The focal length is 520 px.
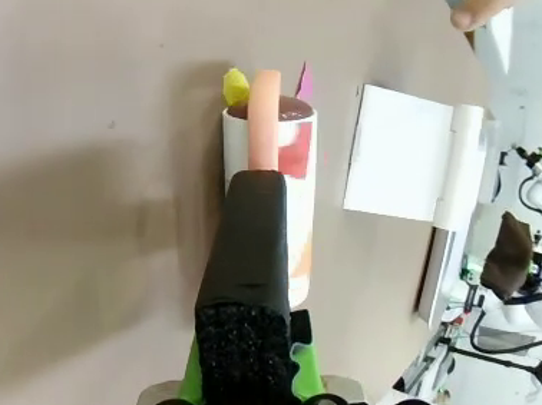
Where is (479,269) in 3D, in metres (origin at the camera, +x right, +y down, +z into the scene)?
(1.212, 0.392, 2.839)

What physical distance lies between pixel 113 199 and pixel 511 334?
9.678 feet

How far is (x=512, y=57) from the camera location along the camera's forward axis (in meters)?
3.686

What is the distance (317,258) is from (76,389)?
23.2 centimetres

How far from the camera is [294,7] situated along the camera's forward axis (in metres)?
0.291

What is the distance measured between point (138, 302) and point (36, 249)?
0.219 feet

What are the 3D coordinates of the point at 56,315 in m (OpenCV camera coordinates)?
(-0.081, 0.044, 0.183)

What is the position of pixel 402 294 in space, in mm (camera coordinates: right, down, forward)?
(185, 128, 710)

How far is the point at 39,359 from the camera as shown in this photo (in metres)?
0.179

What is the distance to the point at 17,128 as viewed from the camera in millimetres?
152

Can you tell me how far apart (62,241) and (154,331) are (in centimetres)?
8.0

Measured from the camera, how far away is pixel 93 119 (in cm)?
18.0

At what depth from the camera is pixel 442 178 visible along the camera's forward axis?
17.07 inches

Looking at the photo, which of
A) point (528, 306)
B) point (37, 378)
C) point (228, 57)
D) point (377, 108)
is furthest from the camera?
point (528, 306)

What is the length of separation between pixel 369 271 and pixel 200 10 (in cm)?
38.0

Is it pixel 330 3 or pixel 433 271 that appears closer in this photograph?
pixel 330 3

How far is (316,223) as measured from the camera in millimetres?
379

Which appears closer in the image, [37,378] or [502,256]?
[37,378]

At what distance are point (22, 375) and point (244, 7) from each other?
7.76 inches

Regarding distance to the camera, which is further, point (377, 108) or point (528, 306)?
point (528, 306)

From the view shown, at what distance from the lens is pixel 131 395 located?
235mm

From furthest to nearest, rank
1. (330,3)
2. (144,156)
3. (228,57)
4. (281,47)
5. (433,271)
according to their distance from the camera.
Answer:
1. (433,271)
2. (330,3)
3. (281,47)
4. (228,57)
5. (144,156)

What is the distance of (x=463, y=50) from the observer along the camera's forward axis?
80.0cm
